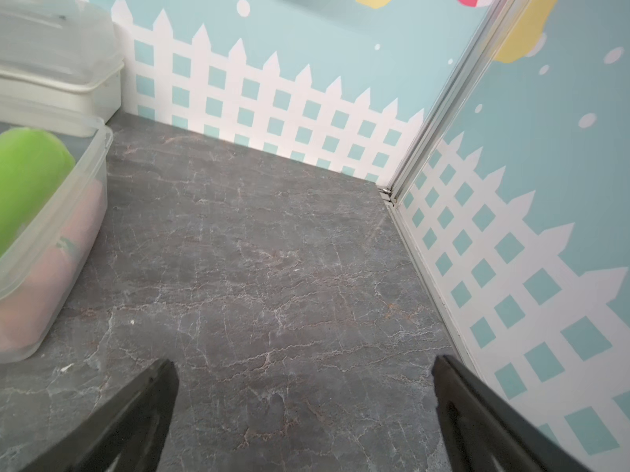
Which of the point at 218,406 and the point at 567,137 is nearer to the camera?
the point at 218,406

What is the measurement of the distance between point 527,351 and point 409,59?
473mm

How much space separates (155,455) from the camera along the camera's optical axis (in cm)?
8.4

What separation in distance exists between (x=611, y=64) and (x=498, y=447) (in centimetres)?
43.5

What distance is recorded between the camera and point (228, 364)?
0.231m

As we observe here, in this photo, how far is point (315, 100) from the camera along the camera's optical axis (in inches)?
20.42

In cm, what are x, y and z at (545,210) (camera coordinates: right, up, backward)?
(28.3, 3.0, -34.1)

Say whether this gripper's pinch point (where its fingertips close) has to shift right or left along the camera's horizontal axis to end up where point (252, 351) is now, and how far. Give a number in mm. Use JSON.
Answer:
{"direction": "left", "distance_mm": 55}

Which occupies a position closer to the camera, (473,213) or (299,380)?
(299,380)

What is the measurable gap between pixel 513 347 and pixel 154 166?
53.9 cm

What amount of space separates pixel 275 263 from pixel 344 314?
101 millimetres

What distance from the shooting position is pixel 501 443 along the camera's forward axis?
0.068 m

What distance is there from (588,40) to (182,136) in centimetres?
58.8

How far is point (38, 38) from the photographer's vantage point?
0.290 m

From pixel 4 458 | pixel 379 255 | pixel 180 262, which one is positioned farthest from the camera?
pixel 379 255

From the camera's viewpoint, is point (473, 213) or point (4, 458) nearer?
point (4, 458)

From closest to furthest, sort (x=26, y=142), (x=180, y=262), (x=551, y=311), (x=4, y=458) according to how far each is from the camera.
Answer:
(x=4, y=458) < (x=26, y=142) < (x=180, y=262) < (x=551, y=311)

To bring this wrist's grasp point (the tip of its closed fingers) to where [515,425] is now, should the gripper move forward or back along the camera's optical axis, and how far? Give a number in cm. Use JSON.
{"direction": "back", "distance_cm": 3.1}

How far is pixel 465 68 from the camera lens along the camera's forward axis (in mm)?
489

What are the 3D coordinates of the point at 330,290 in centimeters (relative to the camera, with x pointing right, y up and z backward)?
(1.9, -6.3, -33.3)

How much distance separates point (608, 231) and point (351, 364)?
0.949ft

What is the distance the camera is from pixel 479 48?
471 mm

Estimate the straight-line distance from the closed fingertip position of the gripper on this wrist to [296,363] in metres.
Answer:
0.171

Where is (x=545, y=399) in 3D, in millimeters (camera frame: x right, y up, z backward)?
(255, -168, -312)

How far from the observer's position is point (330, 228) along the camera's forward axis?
424mm

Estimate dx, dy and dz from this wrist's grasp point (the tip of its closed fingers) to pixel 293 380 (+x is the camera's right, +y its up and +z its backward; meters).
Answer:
(-0.016, -0.073, -0.146)

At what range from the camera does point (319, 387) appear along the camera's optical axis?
24.7cm
